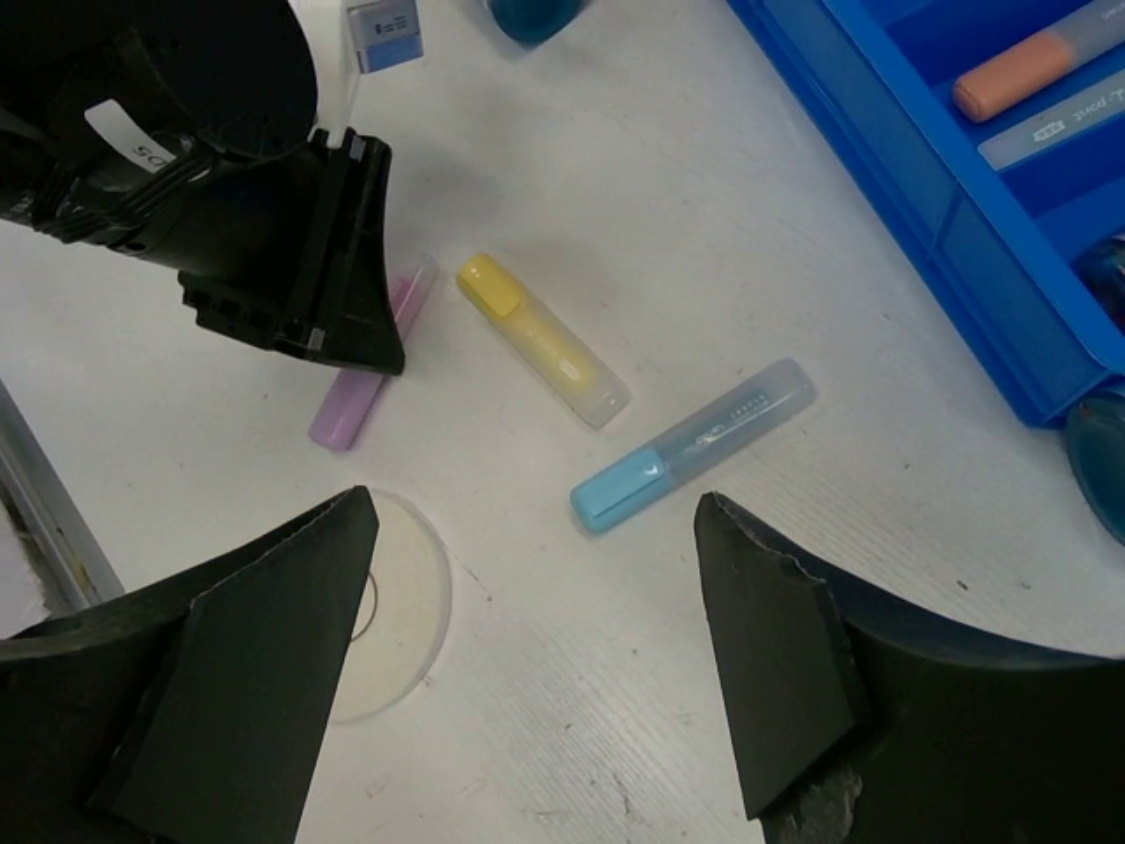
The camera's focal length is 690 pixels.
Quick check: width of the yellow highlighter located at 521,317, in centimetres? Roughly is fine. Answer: 3 cm
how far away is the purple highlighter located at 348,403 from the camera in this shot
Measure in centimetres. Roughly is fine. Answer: 36 cm
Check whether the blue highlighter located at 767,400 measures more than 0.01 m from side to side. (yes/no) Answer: yes
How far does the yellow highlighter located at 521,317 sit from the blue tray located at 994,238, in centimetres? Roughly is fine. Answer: 20 cm
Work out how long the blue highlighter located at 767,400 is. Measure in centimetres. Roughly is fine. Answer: 12 cm
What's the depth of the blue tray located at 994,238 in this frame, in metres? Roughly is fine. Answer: 0.23 m
